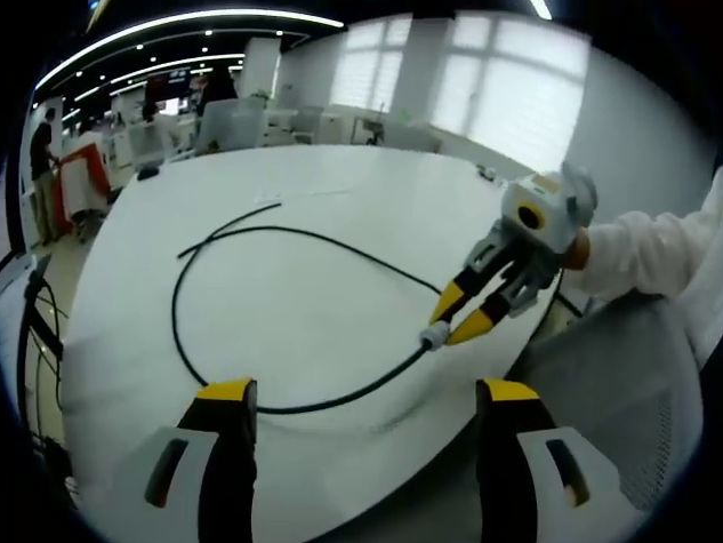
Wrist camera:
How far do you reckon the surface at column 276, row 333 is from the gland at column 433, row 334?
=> 0.6 ft.
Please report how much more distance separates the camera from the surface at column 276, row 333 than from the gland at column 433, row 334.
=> 0.2 ft.
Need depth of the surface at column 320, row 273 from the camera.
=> 1.2 ft.
